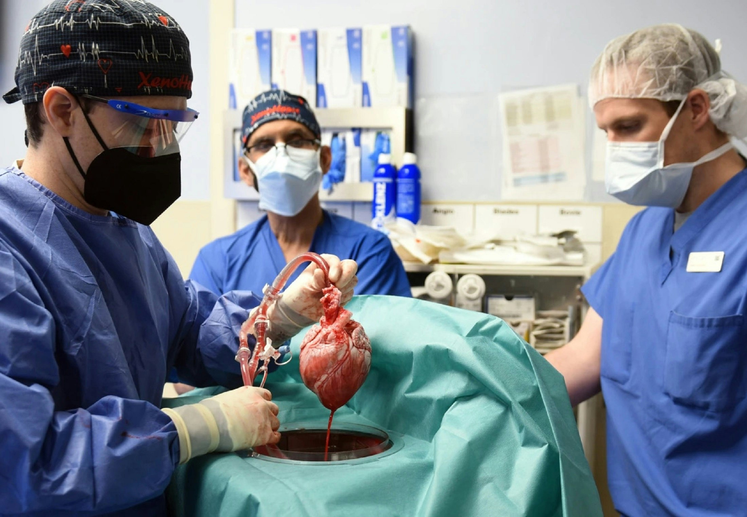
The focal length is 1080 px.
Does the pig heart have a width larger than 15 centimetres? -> nope
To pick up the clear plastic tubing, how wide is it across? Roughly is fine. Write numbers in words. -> one centimetre
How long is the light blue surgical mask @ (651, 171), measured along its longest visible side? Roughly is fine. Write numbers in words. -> twenty-one centimetres
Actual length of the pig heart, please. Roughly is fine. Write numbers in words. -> fourteen centimetres
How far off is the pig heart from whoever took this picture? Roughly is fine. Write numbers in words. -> one hundred twenty-five centimetres
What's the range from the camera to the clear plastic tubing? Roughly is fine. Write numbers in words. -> one hundred thirty-six centimetres
